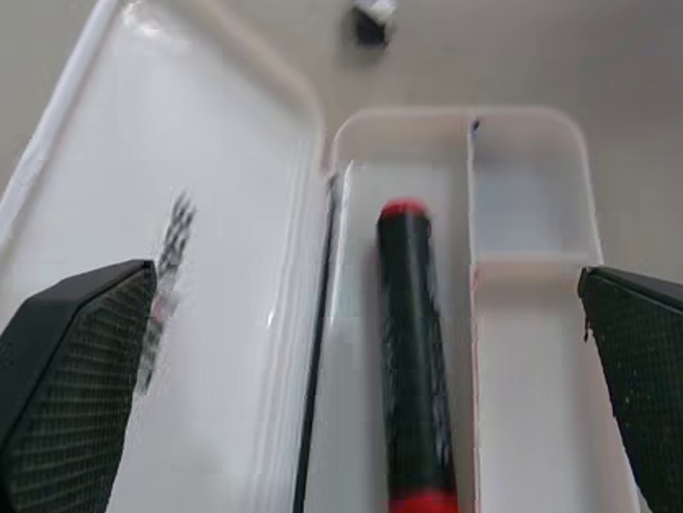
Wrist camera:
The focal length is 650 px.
**Is the spot at (644,291) nearer than 100 mm to the camera or not?**
Yes

**85 mm: is the spot at (394,365) farther than that from the camera?**
Yes

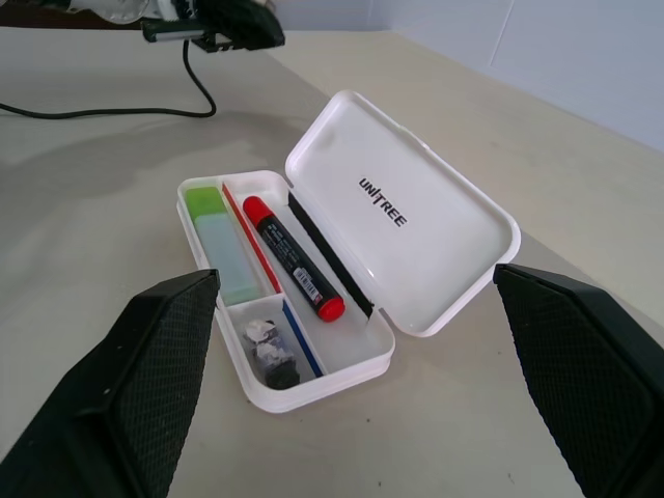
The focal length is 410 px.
**Is the spot at (63,268) nearer than 140 mm to the camera or not?**
No

**200 mm: is the spot at (327,166) farther than that from the camera?**
Yes

